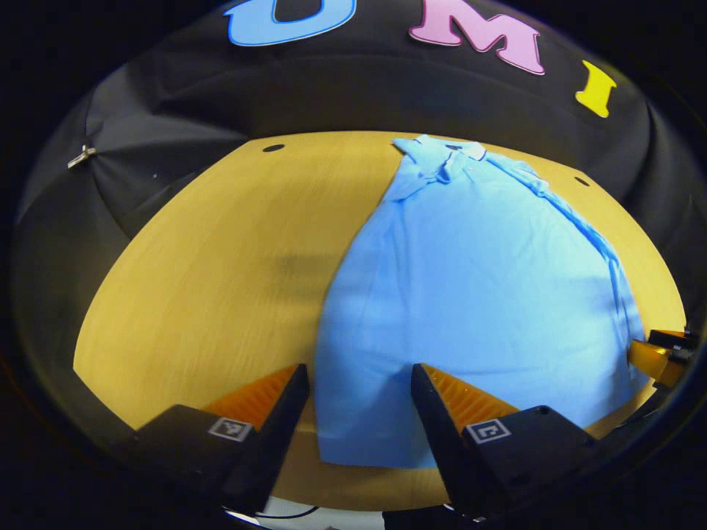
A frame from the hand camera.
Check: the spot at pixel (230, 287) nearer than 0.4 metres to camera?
Yes.
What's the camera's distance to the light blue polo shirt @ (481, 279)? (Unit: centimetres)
19.0 centimetres.
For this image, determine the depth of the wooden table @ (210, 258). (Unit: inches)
8.7 inches.
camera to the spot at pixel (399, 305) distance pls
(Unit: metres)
0.177 metres.
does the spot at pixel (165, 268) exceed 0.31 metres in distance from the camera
No.
